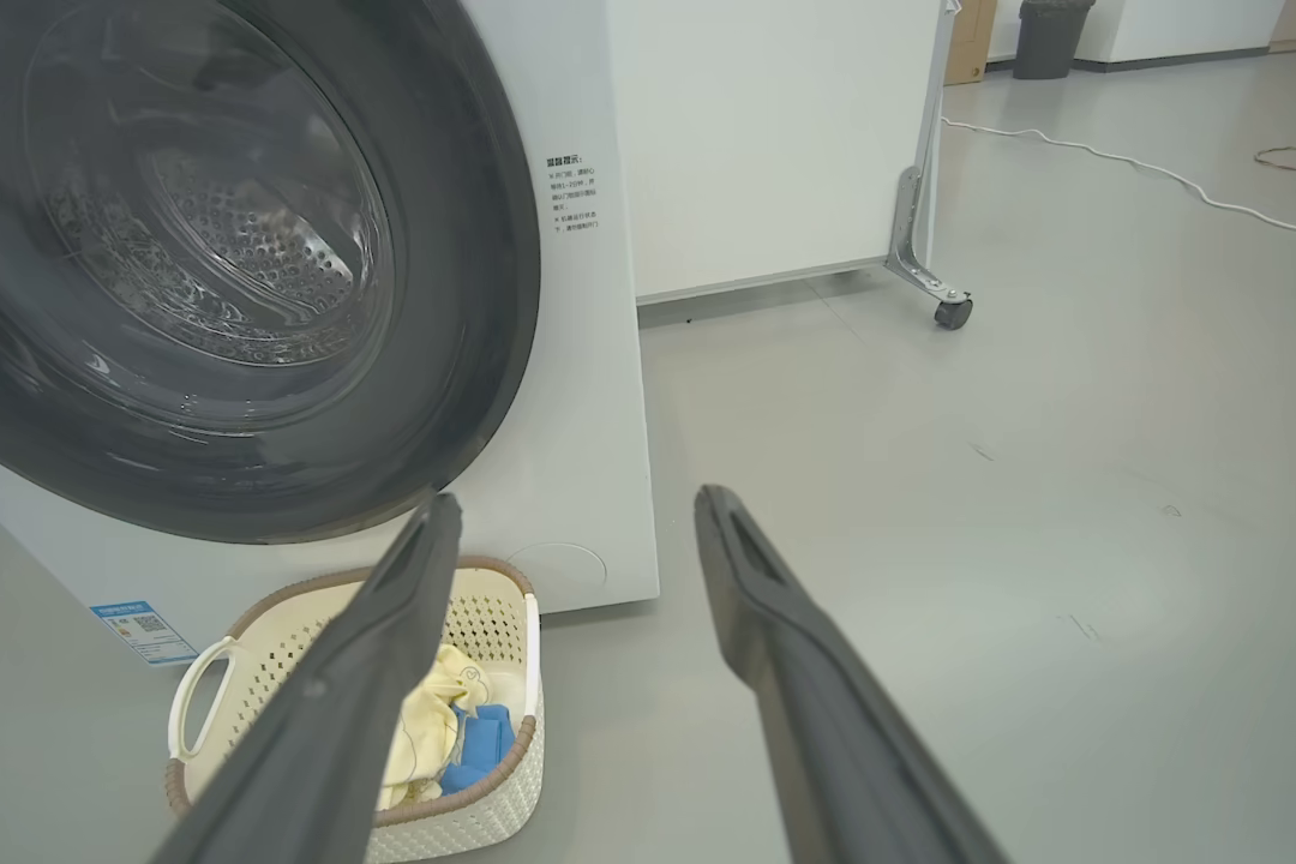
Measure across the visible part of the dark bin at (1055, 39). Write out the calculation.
Physical size ≈ 24.6 cm
Opposite edges: (1019, 35), (1078, 42)
Size in the image = √((1078 - 1019)² + (42 - 35)²) = 59 px
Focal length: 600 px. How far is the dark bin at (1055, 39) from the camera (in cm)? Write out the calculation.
Depth = focal length × physical size / size in the image = 600 × 24.6 / 59 = 250.2 cm
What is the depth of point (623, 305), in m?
0.43
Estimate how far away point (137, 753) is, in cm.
60.2
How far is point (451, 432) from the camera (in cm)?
43.3
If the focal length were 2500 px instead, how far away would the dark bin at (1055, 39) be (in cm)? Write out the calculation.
Depth = focal length × physical size / size in the image = 2500 × 24.6 / 59 = 1042.4 cm
